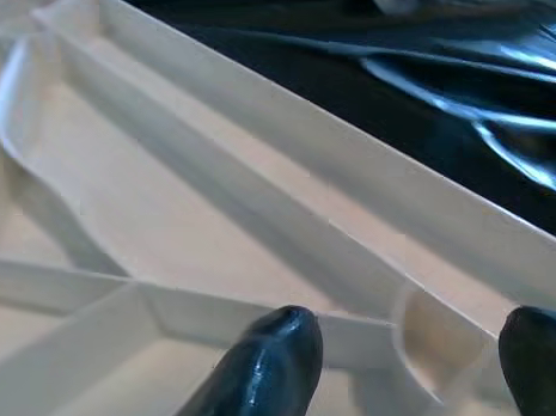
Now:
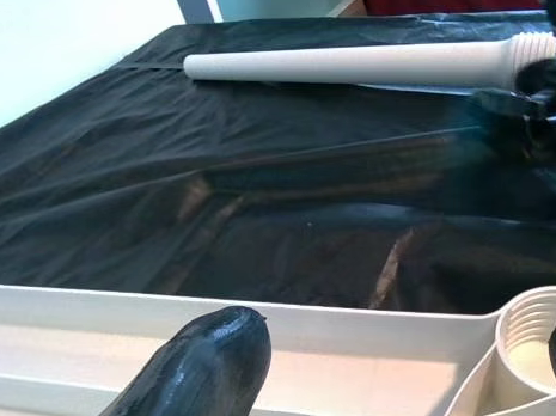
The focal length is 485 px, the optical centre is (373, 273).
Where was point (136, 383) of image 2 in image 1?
on the gripper
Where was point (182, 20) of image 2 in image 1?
out of view
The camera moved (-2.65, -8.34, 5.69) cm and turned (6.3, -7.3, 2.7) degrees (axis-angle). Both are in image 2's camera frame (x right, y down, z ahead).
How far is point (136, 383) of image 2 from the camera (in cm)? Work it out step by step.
Match in image 1: it moves with the camera, so can't triangulate
Depth ≈ 7.1 cm
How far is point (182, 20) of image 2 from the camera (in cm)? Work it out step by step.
Match in image 1: out of view, so can't triangulate
Depth ≈ 76.2 cm
